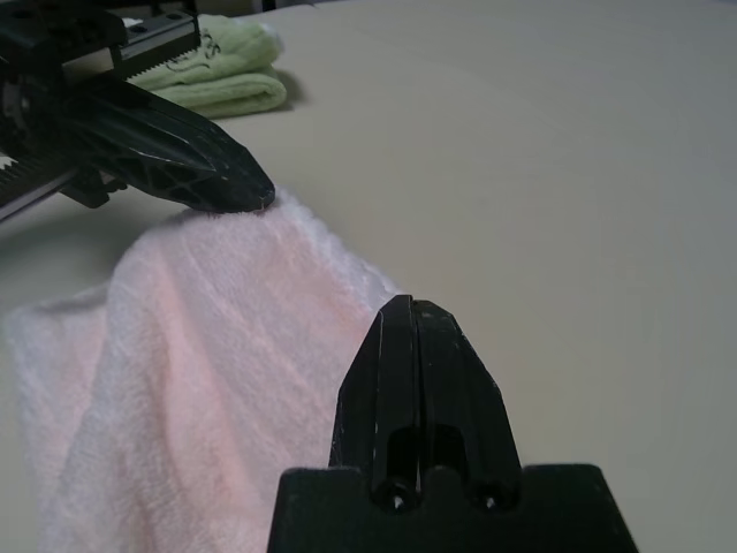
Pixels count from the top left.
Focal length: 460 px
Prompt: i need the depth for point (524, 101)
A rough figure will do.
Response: 42 cm.

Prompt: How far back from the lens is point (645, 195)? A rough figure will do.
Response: 31 cm.

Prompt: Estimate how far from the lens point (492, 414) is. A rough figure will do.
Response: 8 cm.

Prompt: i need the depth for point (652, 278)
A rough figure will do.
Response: 24 cm.

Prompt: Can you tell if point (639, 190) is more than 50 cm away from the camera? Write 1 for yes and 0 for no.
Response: 0

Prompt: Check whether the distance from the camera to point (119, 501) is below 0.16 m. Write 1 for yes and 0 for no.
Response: 1

